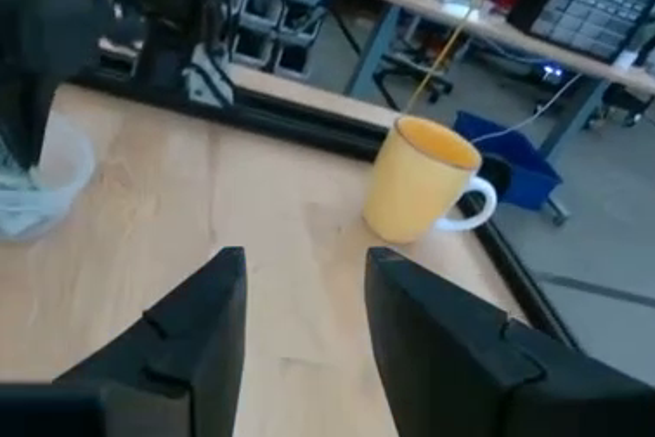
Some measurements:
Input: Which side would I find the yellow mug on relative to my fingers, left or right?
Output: Right
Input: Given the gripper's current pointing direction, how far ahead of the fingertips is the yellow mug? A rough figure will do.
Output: About 35 centimetres
